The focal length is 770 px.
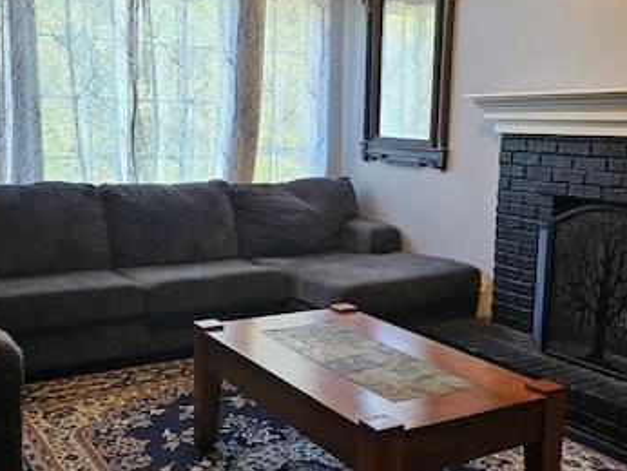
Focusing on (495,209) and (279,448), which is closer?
(279,448)

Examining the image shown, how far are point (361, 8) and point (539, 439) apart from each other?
350cm

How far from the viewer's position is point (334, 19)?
5.13 m

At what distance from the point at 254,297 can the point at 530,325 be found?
4.68ft

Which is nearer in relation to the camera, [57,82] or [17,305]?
[17,305]

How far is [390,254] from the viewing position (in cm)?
458

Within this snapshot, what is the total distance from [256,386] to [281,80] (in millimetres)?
2874

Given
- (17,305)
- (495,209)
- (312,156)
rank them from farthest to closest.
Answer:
(312,156) → (495,209) → (17,305)

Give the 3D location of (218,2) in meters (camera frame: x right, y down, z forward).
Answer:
(-0.57, -1.39, 4.68)

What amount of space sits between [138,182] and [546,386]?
3009 millimetres

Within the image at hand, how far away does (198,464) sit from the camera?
8.97 ft

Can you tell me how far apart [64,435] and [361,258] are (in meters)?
2.03

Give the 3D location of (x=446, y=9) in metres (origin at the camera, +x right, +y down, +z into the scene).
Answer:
(0.75, -1.26, 4.30)

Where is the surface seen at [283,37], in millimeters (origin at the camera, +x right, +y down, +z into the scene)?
(-185, -1261, 4939)

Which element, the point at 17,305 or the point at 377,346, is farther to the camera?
the point at 17,305

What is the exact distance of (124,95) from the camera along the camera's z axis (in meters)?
4.48

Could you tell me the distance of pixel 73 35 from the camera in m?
4.29

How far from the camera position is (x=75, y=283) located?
143 inches

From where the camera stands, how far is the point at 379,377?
234 cm

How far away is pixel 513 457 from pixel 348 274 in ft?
4.76

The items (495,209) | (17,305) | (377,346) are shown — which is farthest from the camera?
(495,209)

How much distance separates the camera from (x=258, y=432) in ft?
9.91

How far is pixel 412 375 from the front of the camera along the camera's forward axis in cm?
236
